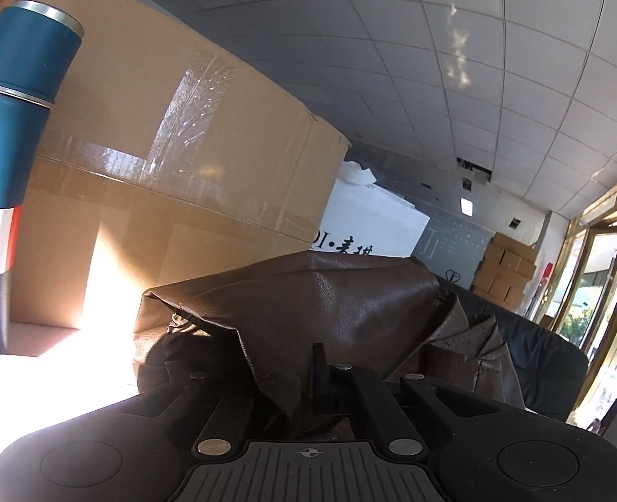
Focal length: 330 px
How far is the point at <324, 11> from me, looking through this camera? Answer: 232 cm
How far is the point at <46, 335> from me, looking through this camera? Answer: 20 cm
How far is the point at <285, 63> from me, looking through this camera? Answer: 373 cm
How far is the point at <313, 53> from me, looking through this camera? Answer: 321 cm
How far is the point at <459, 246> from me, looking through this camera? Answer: 553 cm
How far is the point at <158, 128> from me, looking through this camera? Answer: 25 cm
